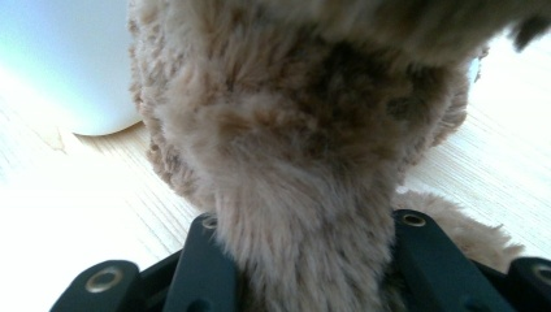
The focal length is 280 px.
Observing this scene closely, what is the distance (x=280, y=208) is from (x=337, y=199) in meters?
0.013

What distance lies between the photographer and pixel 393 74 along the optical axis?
6.6 centimetres

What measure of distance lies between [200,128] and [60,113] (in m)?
0.142

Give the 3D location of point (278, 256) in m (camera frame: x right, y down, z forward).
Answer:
(0.001, 0.022, 0.062)

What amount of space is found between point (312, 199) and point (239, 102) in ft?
0.096

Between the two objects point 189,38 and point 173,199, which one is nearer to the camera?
point 189,38

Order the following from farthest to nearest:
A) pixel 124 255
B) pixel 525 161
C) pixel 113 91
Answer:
pixel 525 161, pixel 113 91, pixel 124 255

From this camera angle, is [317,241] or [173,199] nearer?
[317,241]

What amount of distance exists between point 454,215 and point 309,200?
0.449 feet

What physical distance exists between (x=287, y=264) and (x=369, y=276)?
0.018 m

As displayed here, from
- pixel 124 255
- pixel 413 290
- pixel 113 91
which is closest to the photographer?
pixel 413 290

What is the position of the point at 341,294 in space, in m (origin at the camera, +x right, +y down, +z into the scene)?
(0.014, 0.029, 0.059)

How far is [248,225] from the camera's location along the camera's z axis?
6.5 cm

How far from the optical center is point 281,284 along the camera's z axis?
0.196 feet

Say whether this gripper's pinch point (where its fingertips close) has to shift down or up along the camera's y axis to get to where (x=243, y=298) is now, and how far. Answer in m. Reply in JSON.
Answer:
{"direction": "down", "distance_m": 0.022}

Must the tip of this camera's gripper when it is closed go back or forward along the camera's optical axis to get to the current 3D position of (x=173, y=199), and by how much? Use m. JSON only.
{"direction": "forward", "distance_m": 0.045}

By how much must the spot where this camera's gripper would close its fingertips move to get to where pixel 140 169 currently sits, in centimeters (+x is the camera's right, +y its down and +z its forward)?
(-8.9, -0.1, 5.6)

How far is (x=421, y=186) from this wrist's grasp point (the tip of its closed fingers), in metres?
0.103

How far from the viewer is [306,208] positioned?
2.52 inches

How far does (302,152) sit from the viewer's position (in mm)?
68

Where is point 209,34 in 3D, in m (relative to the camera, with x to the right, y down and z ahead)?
(-0.015, -0.029, 0.067)

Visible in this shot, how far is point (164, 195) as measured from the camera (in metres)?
0.159

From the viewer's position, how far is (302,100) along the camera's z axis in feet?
0.220

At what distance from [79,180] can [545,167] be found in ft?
0.974

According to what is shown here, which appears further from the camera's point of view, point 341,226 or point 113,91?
point 113,91

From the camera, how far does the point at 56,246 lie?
0.455ft

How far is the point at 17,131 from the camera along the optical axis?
0.179 m
